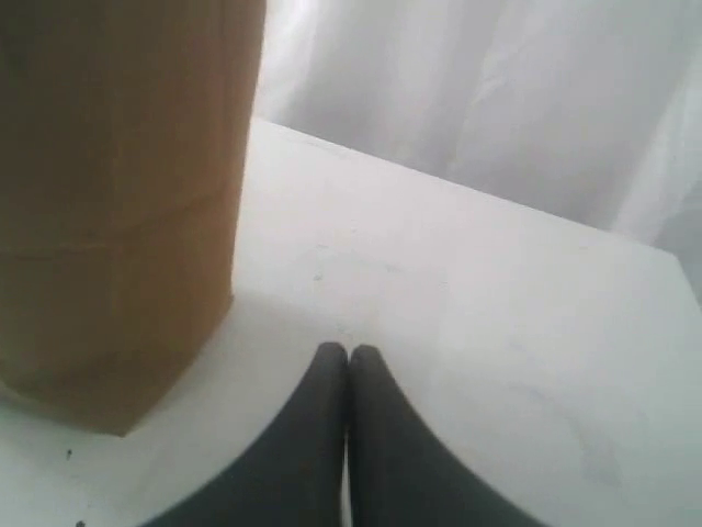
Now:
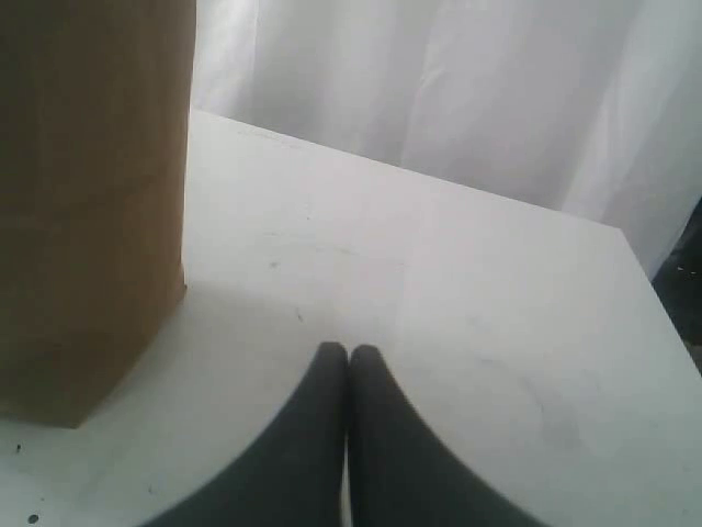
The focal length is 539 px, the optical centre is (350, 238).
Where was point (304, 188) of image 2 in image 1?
[351, 199]
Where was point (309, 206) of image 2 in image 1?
[355, 219]
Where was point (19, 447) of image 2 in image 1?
[70, 453]
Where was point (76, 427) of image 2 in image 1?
[123, 436]
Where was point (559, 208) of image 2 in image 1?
[611, 227]
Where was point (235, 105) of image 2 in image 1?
[288, 113]
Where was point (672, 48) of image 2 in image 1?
out of view
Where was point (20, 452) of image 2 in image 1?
[70, 458]
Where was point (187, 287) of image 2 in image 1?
[233, 298]
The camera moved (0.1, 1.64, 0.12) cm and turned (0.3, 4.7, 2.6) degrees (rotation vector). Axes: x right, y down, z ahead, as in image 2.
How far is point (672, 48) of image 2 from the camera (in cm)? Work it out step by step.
Match in image 1: out of view, so can't triangulate
Depth by eye ≈ 63.6 cm
